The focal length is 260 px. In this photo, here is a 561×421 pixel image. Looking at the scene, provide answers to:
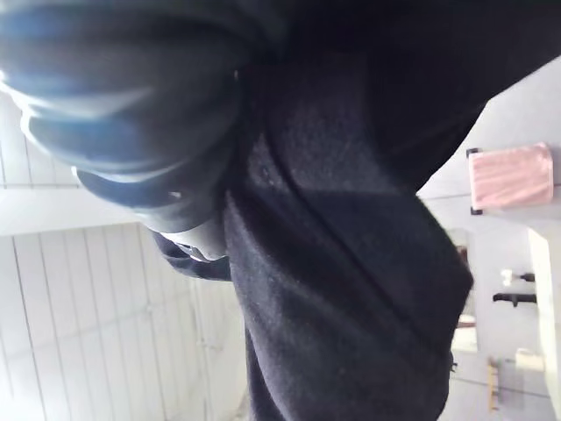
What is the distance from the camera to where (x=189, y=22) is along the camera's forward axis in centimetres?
4.2

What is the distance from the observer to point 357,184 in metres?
0.06

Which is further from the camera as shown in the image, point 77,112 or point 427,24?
point 427,24

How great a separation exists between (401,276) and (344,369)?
0.03 metres

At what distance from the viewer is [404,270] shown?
0.06m

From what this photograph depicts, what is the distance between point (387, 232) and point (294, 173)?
26mm

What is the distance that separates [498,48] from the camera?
72 millimetres

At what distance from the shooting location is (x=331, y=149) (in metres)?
0.06

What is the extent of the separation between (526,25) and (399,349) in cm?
10.5

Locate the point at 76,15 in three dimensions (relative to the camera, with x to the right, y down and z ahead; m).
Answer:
(-0.027, -0.028, 0.035)

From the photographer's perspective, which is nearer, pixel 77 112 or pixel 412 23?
pixel 77 112

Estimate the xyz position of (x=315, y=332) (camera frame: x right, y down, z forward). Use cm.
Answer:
(1.0, 2.7, 6.4)

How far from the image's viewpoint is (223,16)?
0.148 ft

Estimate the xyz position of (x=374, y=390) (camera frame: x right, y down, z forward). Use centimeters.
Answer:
(2.5, 4.2, 6.5)

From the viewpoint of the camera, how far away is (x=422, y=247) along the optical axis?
62 mm

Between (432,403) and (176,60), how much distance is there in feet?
0.32

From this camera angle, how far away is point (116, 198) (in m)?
0.06

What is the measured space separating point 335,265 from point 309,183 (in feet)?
0.07

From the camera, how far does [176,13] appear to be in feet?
0.13
